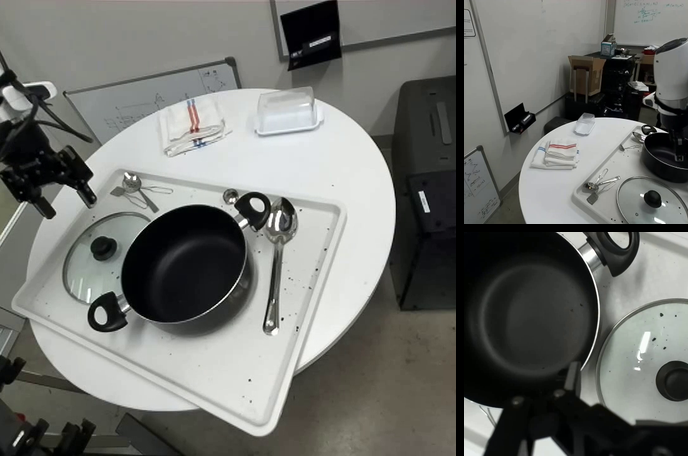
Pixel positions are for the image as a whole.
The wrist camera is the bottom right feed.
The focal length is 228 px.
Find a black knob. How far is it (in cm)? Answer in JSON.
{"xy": [677, 383], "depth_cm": 35.1}
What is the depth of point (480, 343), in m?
0.401
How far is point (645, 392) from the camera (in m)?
0.383
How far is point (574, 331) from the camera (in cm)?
39.0
